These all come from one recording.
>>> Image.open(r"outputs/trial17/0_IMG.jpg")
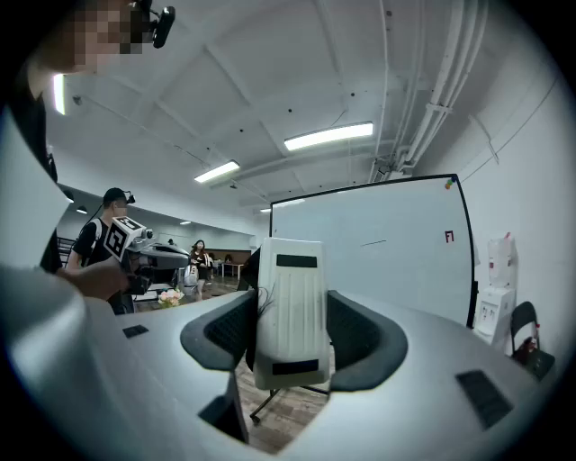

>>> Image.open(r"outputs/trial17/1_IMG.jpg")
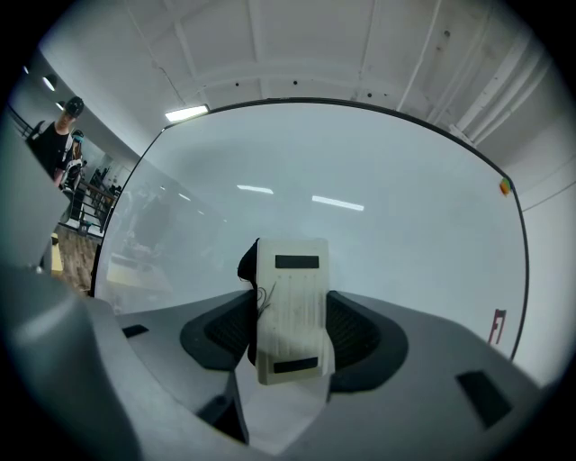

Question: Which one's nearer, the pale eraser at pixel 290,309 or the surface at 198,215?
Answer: pale eraser at pixel 290,309

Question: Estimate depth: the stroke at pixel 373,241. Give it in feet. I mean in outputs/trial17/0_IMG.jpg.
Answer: 2.1

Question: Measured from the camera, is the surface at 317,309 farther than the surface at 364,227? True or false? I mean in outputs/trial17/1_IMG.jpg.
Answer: False.

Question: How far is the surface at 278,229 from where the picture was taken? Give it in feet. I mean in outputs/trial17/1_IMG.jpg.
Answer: 0.5

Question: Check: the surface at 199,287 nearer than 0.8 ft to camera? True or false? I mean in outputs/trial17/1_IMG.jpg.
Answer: True.

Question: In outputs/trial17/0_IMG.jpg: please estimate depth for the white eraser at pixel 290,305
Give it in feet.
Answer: 0.3

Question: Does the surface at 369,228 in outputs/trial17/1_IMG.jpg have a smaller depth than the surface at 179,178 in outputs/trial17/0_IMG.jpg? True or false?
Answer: True.

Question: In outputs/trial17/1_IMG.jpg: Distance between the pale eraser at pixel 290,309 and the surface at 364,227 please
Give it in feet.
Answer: 0.4

